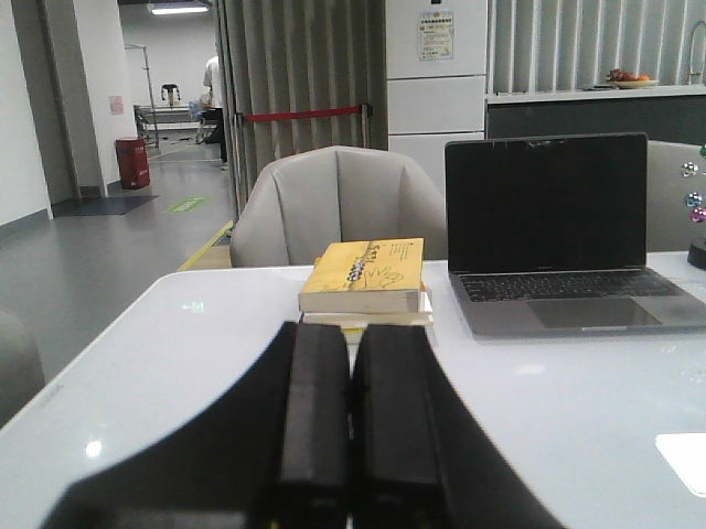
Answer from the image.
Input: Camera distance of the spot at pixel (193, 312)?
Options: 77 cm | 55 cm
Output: 77 cm
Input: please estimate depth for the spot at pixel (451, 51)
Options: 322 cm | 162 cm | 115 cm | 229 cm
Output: 322 cm
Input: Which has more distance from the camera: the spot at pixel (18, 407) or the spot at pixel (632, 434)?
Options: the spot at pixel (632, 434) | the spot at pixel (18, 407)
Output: the spot at pixel (18, 407)
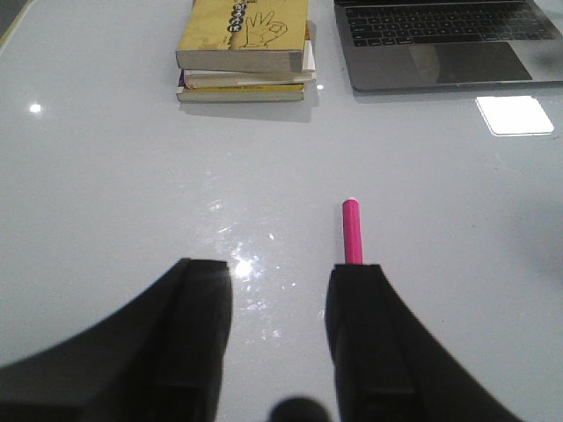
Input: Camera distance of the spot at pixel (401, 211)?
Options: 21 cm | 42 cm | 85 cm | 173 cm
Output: 42 cm
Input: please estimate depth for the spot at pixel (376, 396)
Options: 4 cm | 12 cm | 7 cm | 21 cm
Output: 7 cm
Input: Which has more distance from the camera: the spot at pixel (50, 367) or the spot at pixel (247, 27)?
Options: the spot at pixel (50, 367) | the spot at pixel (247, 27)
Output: the spot at pixel (247, 27)
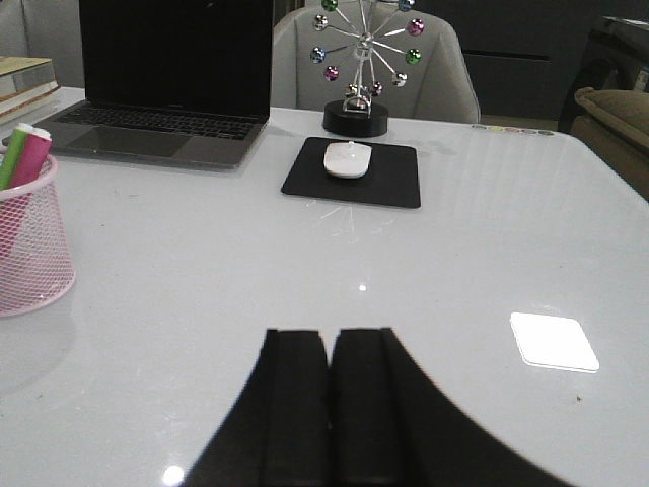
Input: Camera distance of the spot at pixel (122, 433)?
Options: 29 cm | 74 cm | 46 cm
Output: 29 cm
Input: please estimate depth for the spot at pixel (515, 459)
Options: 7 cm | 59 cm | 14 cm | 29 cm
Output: 7 cm
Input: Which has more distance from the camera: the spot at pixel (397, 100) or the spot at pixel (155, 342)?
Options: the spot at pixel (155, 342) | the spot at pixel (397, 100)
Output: the spot at pixel (397, 100)
